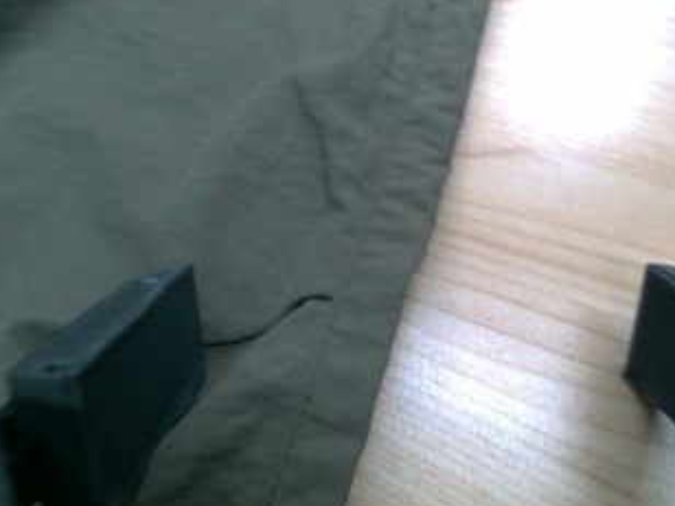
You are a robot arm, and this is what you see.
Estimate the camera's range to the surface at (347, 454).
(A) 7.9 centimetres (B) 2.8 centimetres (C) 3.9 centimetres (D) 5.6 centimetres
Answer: A
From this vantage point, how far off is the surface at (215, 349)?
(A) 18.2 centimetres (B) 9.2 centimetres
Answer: B
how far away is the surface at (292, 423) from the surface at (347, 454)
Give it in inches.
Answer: 0.4 inches.
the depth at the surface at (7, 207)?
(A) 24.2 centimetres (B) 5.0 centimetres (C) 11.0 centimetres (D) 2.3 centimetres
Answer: C
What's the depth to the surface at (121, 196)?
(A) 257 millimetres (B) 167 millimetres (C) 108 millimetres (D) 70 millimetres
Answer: C
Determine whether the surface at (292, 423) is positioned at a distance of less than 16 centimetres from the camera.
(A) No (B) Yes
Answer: B
